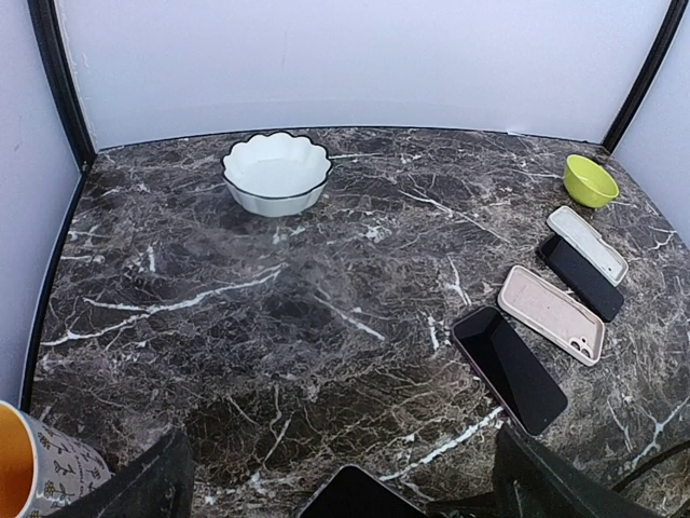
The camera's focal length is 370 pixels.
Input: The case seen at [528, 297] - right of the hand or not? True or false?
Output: true
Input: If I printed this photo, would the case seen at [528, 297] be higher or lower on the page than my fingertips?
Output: higher
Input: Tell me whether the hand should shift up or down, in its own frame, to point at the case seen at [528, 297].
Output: down
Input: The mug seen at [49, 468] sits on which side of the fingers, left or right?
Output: left
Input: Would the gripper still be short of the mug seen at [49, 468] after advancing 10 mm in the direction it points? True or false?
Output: true
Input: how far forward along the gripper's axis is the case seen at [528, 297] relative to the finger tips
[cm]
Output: 29.3
